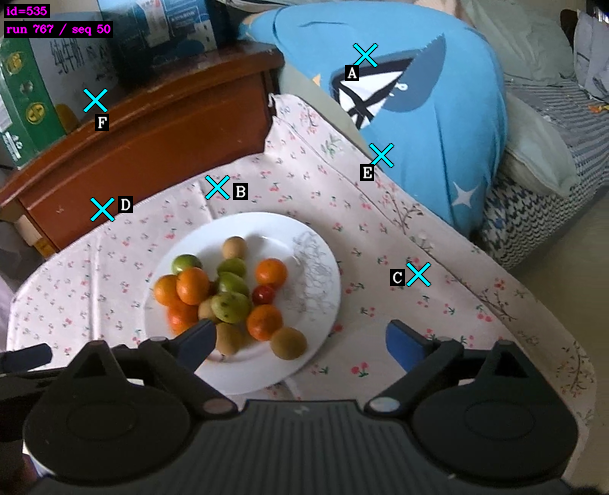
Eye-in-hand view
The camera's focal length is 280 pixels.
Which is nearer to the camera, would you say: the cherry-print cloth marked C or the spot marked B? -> the cherry-print cloth marked C
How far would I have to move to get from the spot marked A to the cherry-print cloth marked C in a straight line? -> 7.7 inches
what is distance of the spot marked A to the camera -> 7.0 inches
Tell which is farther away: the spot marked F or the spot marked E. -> the spot marked F
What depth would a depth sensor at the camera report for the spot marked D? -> 14.5 inches
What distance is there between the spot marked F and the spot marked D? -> 7.8 inches
